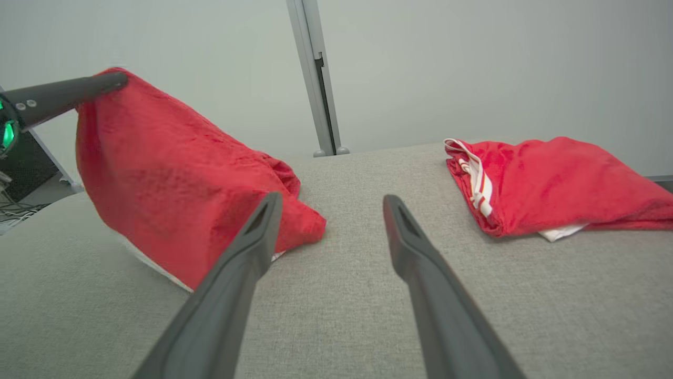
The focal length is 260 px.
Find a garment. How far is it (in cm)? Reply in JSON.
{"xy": [173, 178], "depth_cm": 20.7}
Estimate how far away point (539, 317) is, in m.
0.186
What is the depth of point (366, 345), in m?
0.190
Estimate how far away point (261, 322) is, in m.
0.216
